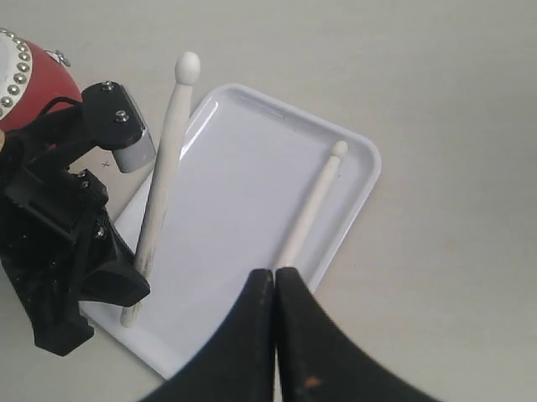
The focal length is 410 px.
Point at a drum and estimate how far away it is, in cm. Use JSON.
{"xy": [34, 75], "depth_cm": 37.7}
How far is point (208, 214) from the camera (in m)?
0.386
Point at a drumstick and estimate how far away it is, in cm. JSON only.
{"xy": [170, 131], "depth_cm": 25.4}
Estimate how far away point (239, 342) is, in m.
0.079
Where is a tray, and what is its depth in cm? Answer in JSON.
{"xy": [254, 154], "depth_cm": 39.8}
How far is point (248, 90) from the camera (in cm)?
41.8
